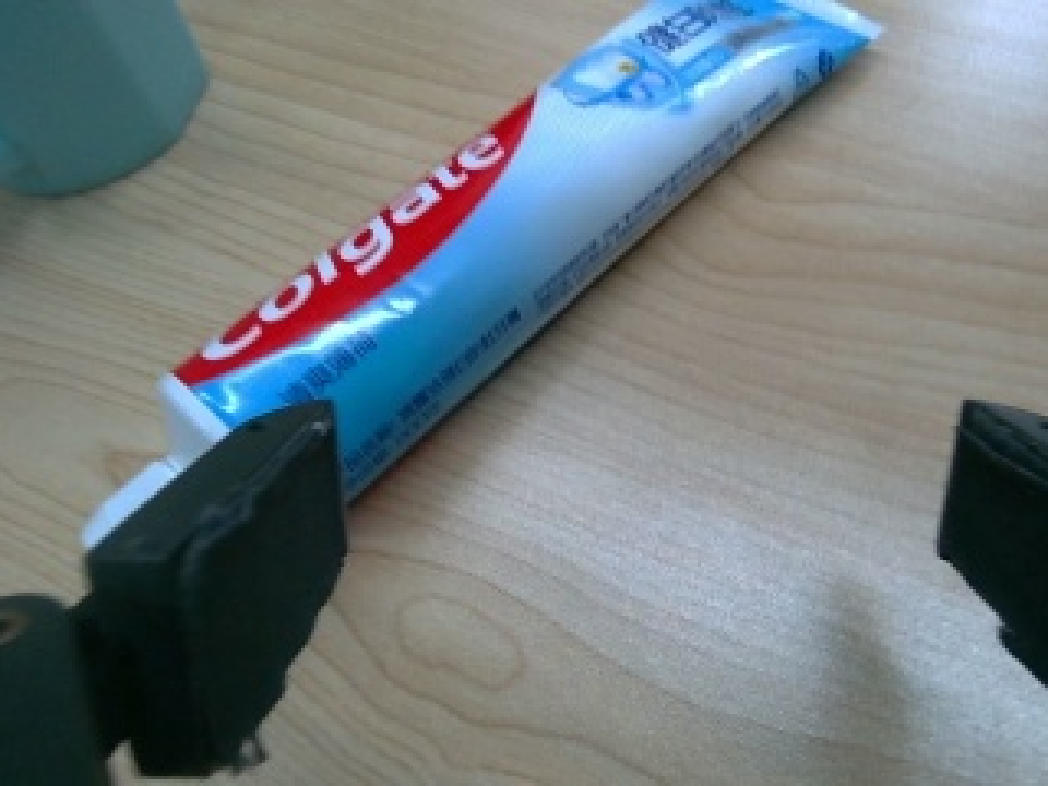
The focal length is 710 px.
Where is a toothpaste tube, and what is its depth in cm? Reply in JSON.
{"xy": [397, 319], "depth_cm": 12.4}
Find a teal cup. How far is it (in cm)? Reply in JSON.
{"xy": [47, 86], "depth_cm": 17.3}
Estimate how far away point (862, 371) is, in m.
0.145
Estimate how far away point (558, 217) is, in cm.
13.9
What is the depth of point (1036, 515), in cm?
7.4
